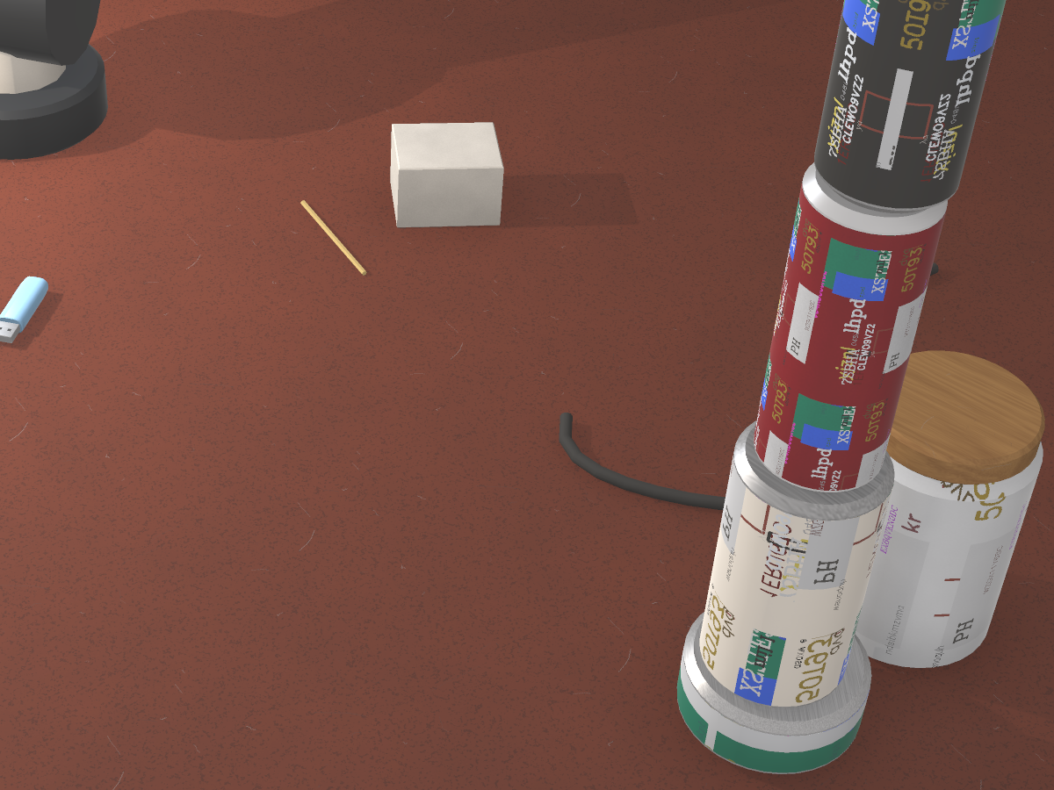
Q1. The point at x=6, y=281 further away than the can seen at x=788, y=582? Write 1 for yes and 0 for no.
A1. 1

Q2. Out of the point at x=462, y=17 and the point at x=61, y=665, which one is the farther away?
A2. The point at x=462, y=17.

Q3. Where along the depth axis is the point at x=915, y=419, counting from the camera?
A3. 84.6 centimeters.

